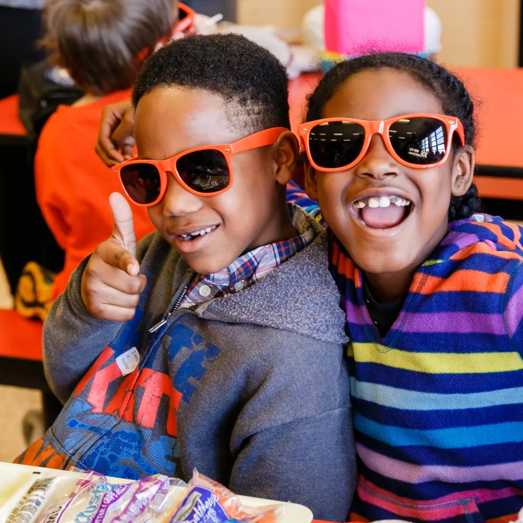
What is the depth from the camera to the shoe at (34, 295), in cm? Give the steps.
Edge pixels: (41, 265), (28, 318)
Physical size parallel to the image plane: about 12.8 cm
Size in the image = sqrt((41 - 28)^2 + (318 - 265)^2) = 55 px
Focal length: about 910 px
Depth = focal length * physical size / size in the image = 910 * 12.8 / 55 = 211.8 cm
